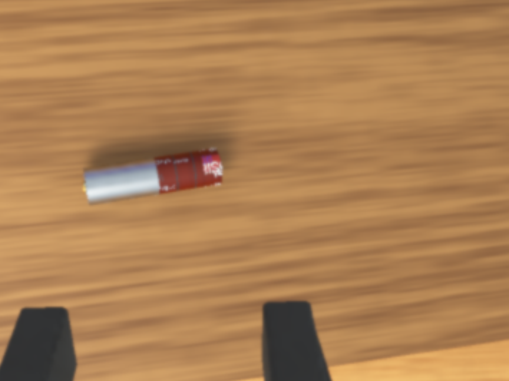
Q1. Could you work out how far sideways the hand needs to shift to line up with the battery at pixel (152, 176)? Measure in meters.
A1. 0.02 m to the left

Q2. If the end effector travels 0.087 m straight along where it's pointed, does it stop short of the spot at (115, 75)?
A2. yep

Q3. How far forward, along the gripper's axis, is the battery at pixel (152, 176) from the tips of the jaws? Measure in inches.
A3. 7 in

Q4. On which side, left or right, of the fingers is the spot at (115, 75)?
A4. left

